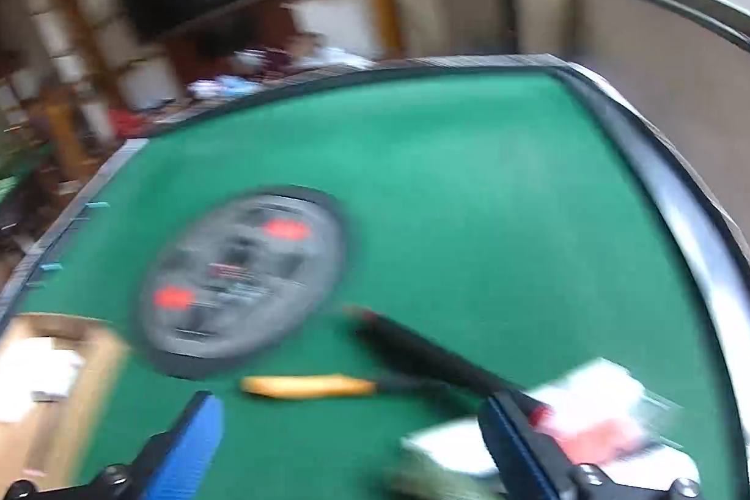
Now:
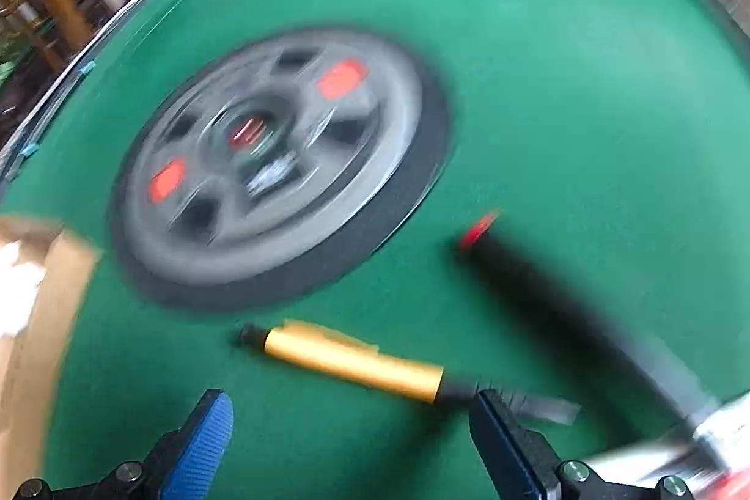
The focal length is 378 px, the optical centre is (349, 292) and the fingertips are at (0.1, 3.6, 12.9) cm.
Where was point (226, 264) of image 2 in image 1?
[220, 346]
